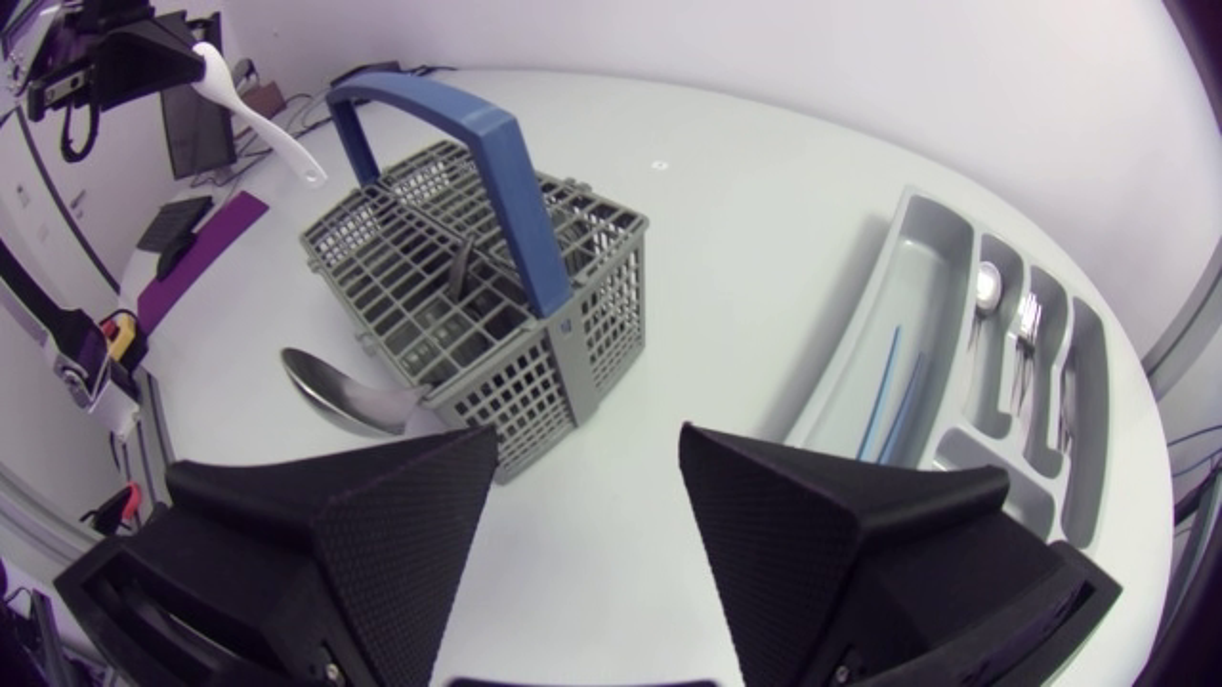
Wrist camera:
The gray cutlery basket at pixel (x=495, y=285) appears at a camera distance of 20.2 cm.
